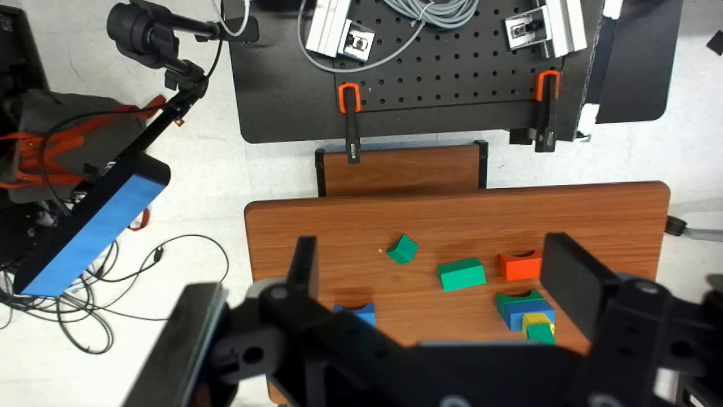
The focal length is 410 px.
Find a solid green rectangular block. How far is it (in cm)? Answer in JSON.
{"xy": [460, 273], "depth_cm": 59.2}
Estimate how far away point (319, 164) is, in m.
1.331
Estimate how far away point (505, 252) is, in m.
0.601
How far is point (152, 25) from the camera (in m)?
0.435
